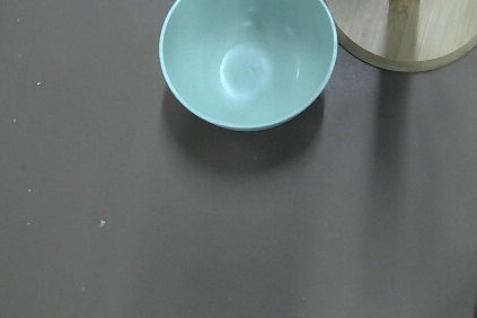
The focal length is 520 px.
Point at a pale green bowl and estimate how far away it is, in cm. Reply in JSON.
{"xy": [248, 38], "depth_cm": 43.6}
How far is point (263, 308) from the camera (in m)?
0.392
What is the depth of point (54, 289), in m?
0.406
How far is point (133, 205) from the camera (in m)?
0.420
